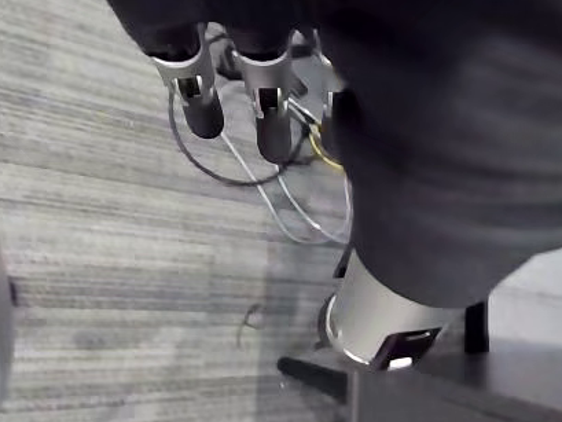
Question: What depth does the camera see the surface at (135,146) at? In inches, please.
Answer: 23.5 inches

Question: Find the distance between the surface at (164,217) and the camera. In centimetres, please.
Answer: 60.7 centimetres

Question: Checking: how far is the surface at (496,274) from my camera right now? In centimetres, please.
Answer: 6.5 centimetres

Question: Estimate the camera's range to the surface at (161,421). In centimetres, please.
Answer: 57.2 centimetres

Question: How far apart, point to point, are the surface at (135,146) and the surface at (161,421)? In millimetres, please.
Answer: 374 millimetres

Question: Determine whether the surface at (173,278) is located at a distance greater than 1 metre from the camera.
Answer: No

